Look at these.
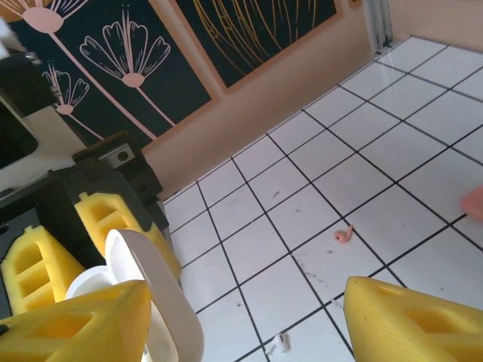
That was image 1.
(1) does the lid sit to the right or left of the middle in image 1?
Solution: Left.
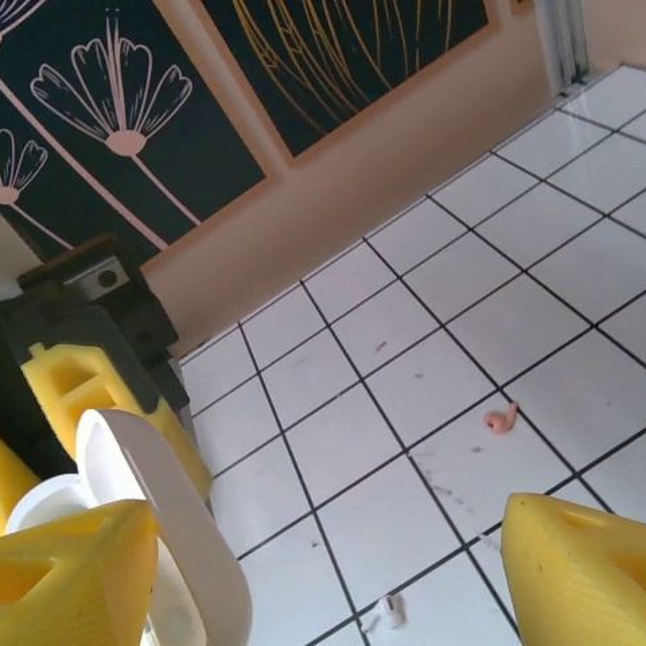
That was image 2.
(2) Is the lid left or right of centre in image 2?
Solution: Left.
